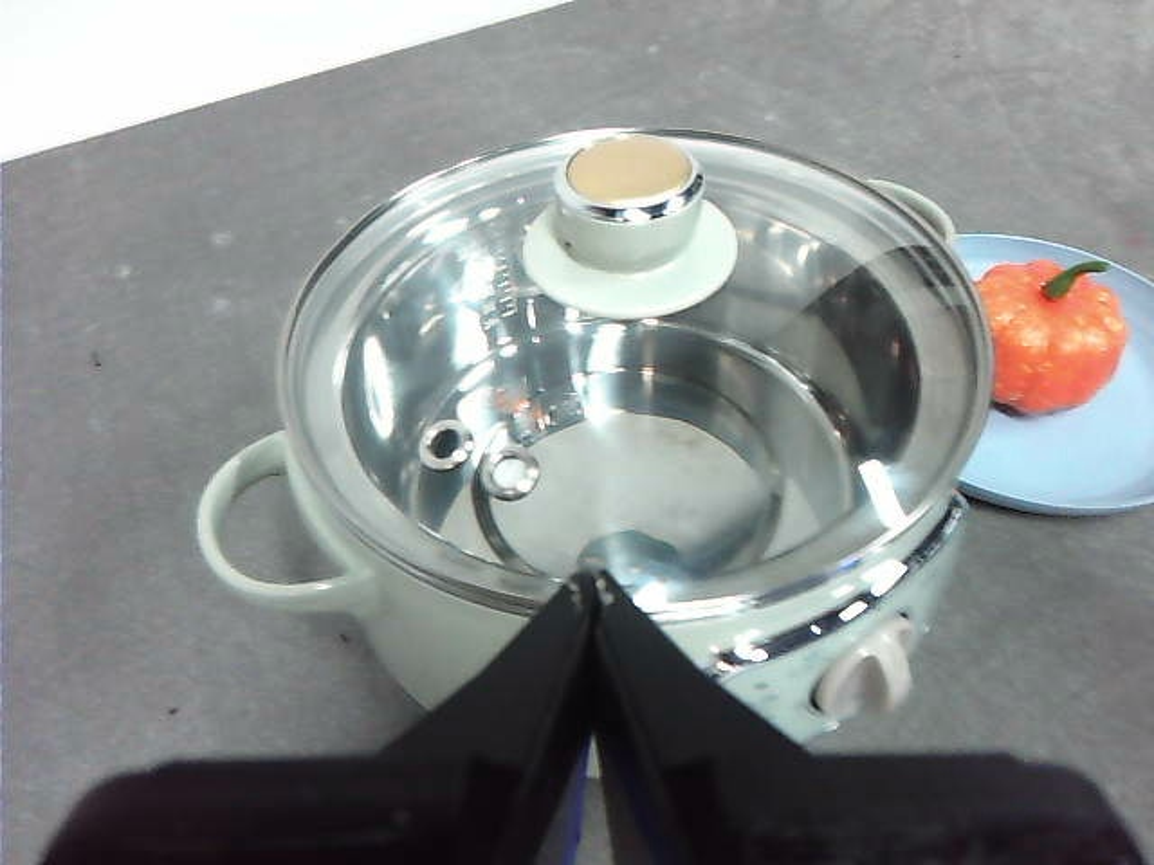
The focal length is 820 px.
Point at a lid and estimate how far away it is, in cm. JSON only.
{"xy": [494, 442], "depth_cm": 33.5}
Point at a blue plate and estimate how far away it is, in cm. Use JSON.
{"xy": [1079, 460], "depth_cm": 40.7}
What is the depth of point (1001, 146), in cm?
59.2
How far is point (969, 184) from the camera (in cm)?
56.4
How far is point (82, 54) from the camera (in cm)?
62.6
